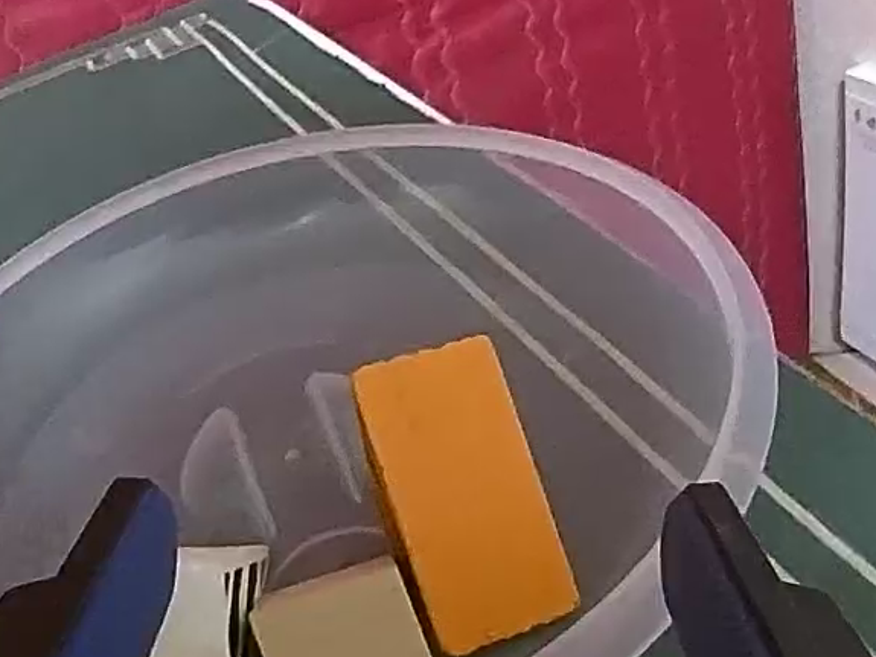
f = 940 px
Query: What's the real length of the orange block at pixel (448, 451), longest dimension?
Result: 5.9 centimeters
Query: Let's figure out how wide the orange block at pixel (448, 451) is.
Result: 3.0 centimeters
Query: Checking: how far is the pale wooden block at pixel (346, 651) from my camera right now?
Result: 16.1 centimeters
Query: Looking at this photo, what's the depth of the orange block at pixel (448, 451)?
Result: 17.9 centimeters
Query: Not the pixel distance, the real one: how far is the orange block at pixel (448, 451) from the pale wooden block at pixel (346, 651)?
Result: 4.3 centimeters
